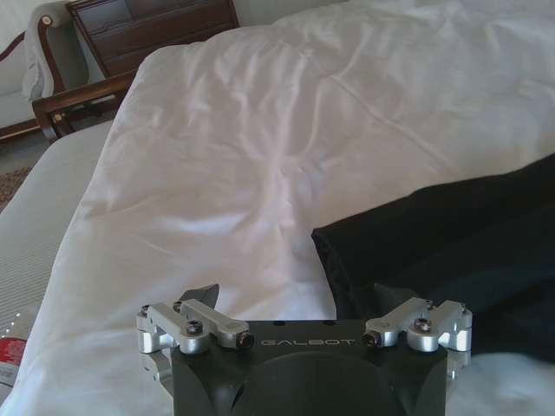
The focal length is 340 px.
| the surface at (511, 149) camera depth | 396 mm |
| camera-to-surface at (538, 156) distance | 379 mm |
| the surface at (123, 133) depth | 668 mm |
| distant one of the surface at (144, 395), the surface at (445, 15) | the surface at (445, 15) |
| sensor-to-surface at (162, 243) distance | 366 mm |
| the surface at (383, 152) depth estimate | 432 mm |
